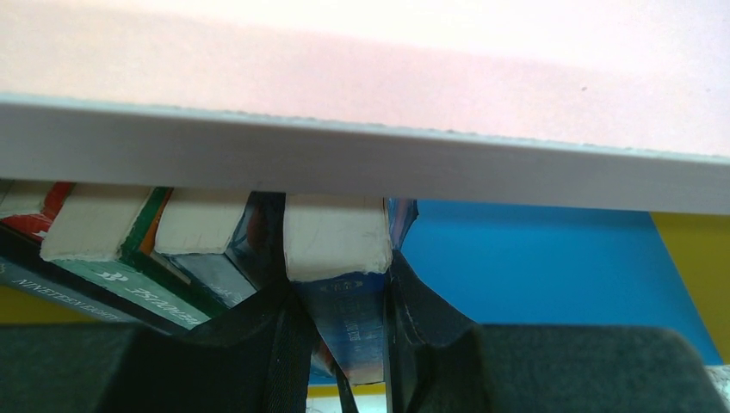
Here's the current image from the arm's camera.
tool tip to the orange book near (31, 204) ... 3.9 inches.
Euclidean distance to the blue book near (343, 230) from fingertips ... 2.2 inches.
